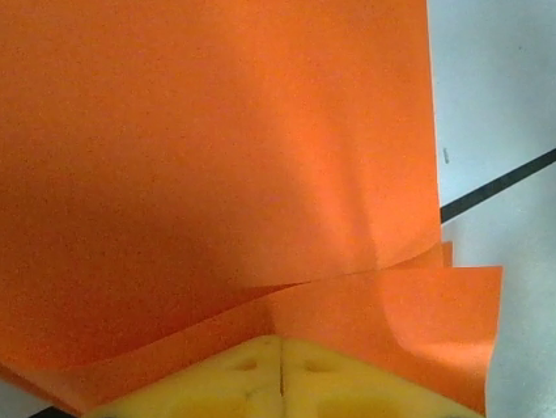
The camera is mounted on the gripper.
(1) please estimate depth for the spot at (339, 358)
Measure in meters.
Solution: About 0.083m
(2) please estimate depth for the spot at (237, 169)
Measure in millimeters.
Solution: About 88mm
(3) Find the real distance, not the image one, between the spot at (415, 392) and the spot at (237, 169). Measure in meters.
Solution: About 0.044m
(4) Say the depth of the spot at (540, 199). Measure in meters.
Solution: About 0.151m
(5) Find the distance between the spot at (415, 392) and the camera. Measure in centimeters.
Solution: About 7.3cm
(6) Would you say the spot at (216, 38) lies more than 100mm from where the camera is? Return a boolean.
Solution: False
